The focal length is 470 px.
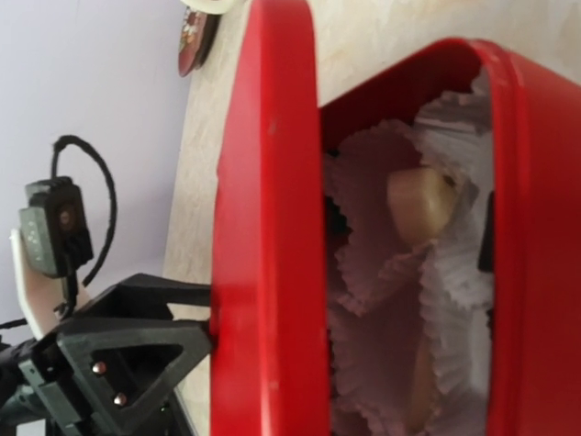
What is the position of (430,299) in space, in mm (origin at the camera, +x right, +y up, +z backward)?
(48, -28, -156)

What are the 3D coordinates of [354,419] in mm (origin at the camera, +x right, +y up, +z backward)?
(28, -89, -195)

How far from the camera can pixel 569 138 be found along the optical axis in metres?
0.099

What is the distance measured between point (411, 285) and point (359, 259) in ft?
0.082

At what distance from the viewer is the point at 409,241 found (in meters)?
0.168

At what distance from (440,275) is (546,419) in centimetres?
6.9

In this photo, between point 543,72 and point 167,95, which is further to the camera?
point 167,95

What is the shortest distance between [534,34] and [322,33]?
173 millimetres

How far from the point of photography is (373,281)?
197mm

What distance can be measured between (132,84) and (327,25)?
17.73 inches

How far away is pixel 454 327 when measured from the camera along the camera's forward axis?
15.0 centimetres

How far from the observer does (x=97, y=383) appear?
0.222 m

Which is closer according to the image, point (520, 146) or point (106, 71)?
point (520, 146)

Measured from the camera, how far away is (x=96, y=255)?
2.200ft

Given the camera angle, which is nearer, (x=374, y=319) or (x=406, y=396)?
(x=406, y=396)

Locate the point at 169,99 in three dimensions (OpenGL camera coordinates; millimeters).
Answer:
(-184, 180, -687)

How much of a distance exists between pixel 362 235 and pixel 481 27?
0.331 feet

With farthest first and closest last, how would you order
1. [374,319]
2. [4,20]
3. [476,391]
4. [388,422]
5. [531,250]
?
[4,20], [374,319], [388,422], [476,391], [531,250]

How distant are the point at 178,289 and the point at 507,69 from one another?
21.9 centimetres

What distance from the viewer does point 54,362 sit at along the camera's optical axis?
0.743 ft

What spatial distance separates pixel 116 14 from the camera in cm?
63.0

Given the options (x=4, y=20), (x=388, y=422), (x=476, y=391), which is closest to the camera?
(x=476, y=391)

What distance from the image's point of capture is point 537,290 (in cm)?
9.0
